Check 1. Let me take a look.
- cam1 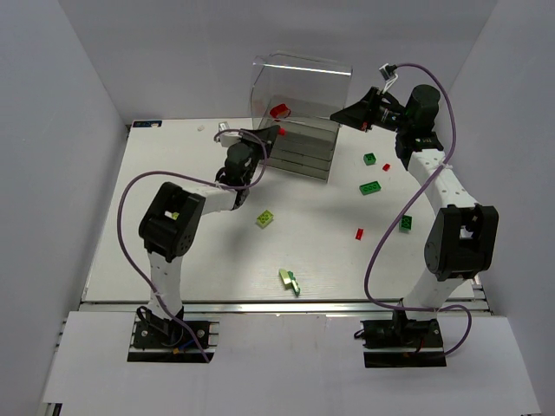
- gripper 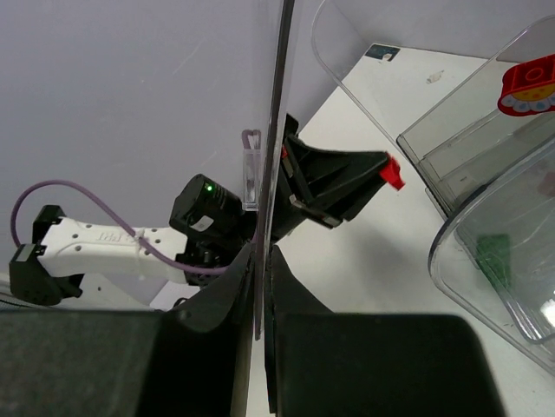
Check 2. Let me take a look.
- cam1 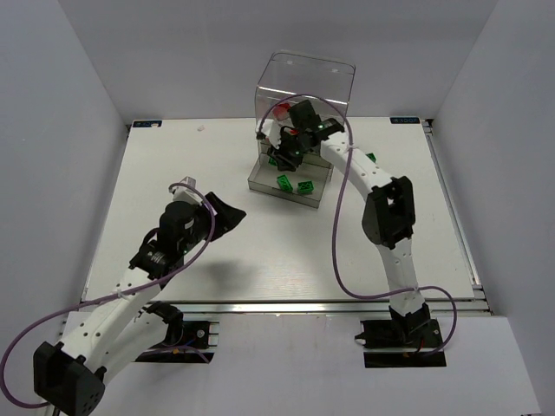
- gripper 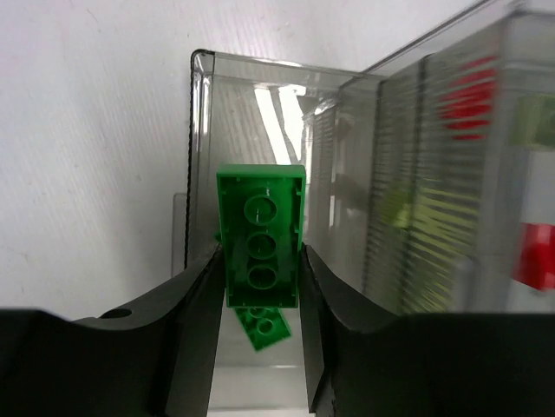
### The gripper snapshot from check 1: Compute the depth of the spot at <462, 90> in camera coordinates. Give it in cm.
33.8 cm from the camera.

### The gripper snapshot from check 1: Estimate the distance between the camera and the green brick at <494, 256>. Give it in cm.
Close to 39.1 cm.

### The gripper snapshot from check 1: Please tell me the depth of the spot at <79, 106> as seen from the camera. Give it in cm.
That's 72.4 cm.

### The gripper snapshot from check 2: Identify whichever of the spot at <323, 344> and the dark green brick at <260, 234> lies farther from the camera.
The dark green brick at <260, 234> is more distant.

